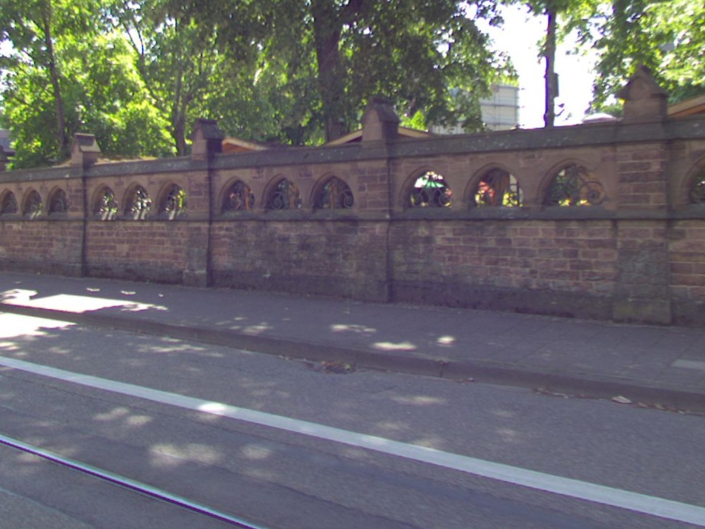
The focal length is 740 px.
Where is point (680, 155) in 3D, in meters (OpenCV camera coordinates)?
(3.55, -1.19, 8.65)

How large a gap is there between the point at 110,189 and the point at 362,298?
610 cm

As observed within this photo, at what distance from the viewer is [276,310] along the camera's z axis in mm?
10450

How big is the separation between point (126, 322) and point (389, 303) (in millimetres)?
3636

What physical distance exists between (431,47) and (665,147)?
8106 mm

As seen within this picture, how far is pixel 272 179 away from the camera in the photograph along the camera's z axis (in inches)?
463

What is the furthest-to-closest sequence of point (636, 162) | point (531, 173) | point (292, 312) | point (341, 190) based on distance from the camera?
1. point (341, 190)
2. point (292, 312)
3. point (531, 173)
4. point (636, 162)

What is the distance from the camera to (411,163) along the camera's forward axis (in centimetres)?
1041

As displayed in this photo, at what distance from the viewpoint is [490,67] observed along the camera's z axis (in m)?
18.0

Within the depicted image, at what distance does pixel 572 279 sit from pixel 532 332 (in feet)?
3.59

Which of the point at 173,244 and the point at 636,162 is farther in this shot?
the point at 173,244

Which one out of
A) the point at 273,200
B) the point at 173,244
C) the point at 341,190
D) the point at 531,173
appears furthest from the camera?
the point at 173,244

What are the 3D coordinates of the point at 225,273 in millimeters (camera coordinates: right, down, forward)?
(-2153, 144, 12370)

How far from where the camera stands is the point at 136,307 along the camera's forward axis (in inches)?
438

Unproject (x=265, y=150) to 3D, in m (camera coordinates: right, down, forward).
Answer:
(-1.43, -1.80, 11.98)

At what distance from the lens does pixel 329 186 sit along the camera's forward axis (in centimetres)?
1133

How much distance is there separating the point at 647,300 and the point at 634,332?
1.68 feet

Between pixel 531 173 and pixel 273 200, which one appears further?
pixel 273 200

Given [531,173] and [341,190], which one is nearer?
[531,173]

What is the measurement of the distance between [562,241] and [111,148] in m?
13.7

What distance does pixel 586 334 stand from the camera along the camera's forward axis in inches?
333

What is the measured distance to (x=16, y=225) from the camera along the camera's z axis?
15.7m

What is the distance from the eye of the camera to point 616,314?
9.04 metres
